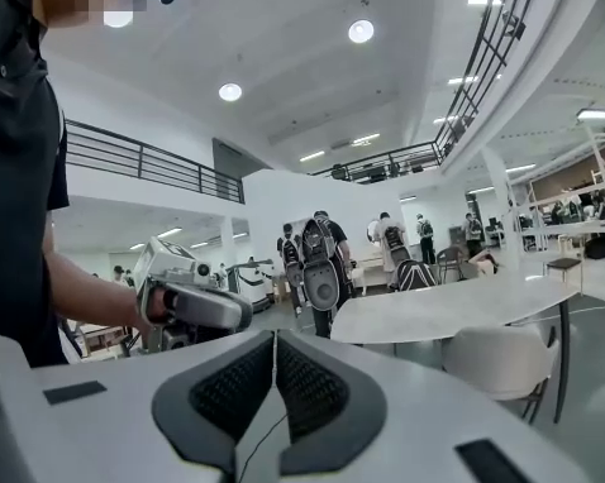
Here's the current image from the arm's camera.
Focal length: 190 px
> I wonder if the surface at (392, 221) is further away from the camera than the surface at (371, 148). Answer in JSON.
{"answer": false}
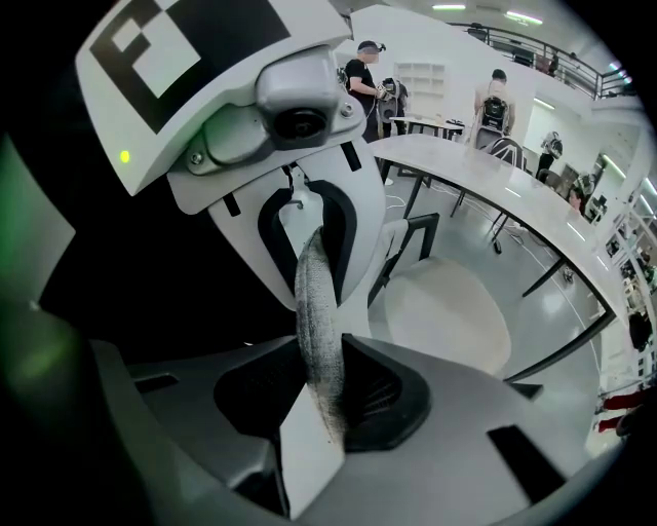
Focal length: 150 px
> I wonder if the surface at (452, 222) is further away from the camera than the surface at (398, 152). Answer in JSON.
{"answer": true}
